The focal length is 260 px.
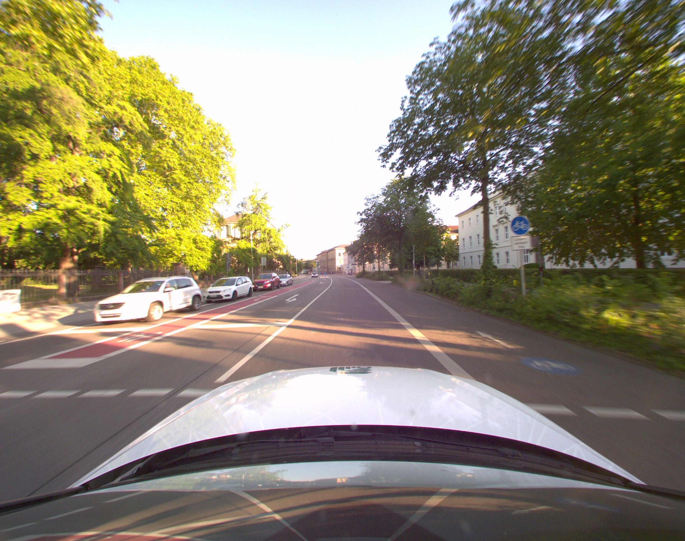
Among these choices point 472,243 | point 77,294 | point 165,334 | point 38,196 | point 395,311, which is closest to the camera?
point 165,334

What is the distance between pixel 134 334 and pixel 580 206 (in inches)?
751

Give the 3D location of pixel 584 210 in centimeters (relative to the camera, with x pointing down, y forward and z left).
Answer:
(-277, 1233, -1141)

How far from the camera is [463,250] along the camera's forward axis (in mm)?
57138

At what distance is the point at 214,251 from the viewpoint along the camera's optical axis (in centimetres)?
2920

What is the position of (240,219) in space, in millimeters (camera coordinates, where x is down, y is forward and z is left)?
(-10274, 53698, 22289)

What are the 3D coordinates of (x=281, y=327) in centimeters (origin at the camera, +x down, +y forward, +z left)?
(159, 705, 181)

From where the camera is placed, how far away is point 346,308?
10.6m

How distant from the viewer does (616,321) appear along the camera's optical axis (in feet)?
16.3

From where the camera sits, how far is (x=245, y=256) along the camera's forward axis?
4132 centimetres

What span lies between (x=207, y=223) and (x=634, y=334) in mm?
65473

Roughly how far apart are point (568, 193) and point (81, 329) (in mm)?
23278

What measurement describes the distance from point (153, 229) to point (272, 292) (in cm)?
1051

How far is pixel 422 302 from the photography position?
39.8 ft

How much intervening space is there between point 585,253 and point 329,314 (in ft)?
53.3

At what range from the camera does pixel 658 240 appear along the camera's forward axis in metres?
11.7

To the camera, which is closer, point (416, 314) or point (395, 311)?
point (416, 314)

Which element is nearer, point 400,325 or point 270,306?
point 400,325

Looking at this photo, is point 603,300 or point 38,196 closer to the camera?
point 603,300

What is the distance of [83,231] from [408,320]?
2037 cm

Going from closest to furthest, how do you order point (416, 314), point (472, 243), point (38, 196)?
point (416, 314) → point (38, 196) → point (472, 243)

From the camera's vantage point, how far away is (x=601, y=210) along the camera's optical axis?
14.3 metres

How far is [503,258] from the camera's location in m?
42.1
